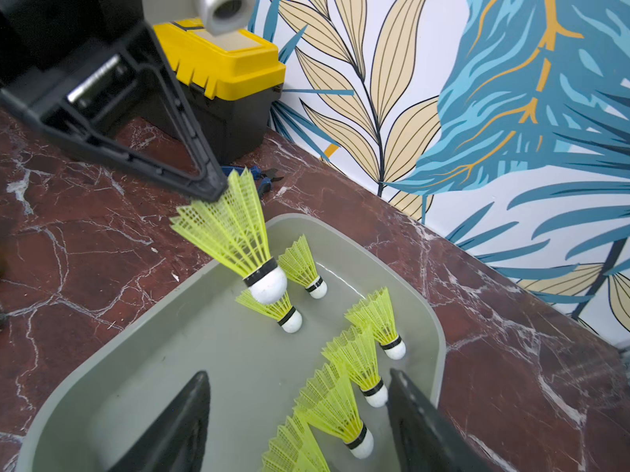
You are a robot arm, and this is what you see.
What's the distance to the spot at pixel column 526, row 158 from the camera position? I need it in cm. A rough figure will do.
48

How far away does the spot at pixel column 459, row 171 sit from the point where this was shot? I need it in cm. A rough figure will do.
53

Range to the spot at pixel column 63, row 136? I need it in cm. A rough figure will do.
10

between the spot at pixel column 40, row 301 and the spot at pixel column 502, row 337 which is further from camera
spot at pixel column 502, row 337

